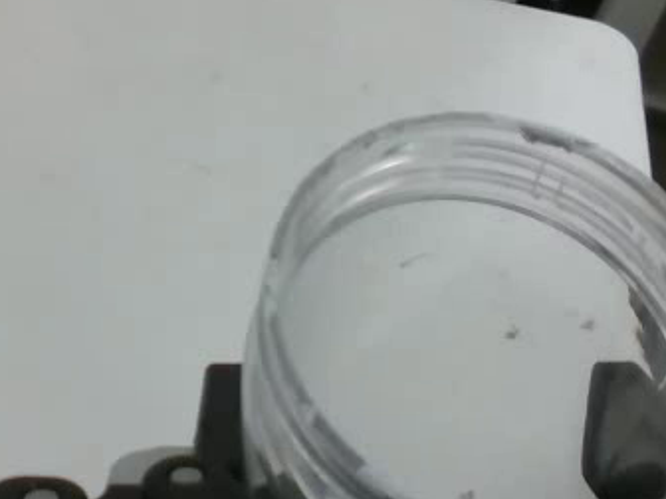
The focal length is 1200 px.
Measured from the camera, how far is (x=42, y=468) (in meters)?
0.53

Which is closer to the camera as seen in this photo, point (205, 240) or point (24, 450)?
point (24, 450)

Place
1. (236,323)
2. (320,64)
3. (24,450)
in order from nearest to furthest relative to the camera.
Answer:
(24,450), (236,323), (320,64)

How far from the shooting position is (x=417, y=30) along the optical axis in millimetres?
799

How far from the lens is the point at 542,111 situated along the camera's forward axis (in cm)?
76.7

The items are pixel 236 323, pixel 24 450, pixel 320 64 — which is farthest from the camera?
pixel 320 64

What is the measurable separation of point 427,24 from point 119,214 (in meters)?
0.28

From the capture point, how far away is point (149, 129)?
686mm

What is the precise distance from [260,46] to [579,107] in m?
0.20

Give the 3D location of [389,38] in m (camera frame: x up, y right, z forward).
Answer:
(0.137, 0.036, 0.788)

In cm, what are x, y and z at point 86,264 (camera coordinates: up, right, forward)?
(-0.8, -12.7, 60.9)

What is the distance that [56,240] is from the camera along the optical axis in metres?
0.62

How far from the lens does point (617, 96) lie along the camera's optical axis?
79.3 cm

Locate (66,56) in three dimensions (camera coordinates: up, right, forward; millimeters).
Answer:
(116, -160, 714)

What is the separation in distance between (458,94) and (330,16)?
0.10m

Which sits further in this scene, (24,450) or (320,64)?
(320,64)

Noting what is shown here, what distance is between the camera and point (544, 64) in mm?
801

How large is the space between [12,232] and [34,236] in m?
0.01

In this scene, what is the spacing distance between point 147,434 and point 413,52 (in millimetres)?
345

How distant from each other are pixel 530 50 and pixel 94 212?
32.9 centimetres

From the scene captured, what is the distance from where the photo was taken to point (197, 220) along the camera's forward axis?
64.6cm

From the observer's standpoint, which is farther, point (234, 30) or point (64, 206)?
point (234, 30)

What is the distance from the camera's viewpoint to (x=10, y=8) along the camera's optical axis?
0.73 meters
